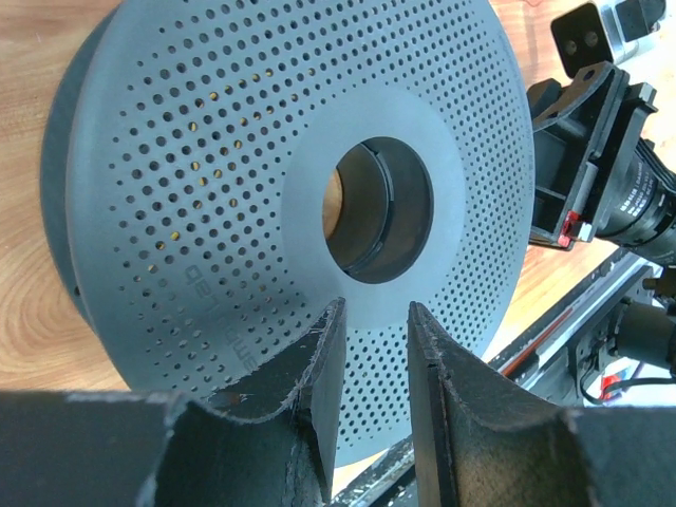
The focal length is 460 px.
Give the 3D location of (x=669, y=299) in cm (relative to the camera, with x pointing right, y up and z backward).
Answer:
(22.8, -3.2, -29.3)

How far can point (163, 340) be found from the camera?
0.14 metres

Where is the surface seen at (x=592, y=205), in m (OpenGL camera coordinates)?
(0.136, 0.026, -0.233)

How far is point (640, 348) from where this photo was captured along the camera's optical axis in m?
0.44

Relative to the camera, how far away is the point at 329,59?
14.6 centimetres

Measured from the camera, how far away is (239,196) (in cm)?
13.9

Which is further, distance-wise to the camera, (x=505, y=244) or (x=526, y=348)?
(x=526, y=348)

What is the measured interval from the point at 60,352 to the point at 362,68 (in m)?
0.15

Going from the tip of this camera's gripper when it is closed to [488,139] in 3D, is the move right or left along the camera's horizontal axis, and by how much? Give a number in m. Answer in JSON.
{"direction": "right", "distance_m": 0.052}

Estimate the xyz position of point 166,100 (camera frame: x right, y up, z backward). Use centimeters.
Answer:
(-4.5, 4.0, -12.5)

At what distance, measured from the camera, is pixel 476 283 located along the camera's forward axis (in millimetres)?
203

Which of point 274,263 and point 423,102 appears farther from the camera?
point 423,102

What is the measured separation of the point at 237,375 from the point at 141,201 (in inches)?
2.41

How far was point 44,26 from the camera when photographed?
0.16 meters

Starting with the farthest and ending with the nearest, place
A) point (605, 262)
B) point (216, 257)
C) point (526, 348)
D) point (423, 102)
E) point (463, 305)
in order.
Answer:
point (605, 262), point (526, 348), point (463, 305), point (423, 102), point (216, 257)

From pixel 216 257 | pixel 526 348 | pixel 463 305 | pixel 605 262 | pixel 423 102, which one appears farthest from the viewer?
pixel 605 262

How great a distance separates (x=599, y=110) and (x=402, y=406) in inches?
6.99

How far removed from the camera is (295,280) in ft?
0.50

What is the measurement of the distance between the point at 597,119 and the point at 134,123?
0.21 meters

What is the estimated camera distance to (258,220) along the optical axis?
144 mm

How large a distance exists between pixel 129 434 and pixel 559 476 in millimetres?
32

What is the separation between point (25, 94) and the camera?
15.7 centimetres

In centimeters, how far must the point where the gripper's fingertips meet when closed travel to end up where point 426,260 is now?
4.5

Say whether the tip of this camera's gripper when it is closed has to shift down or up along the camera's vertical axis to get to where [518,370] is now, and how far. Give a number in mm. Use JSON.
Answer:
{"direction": "down", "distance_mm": 83}

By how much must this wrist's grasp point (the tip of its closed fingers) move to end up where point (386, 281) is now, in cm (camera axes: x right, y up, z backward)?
(0.6, 0.8, -2.5)

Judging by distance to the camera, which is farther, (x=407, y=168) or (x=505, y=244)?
(x=505, y=244)

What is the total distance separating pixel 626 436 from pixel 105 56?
130mm
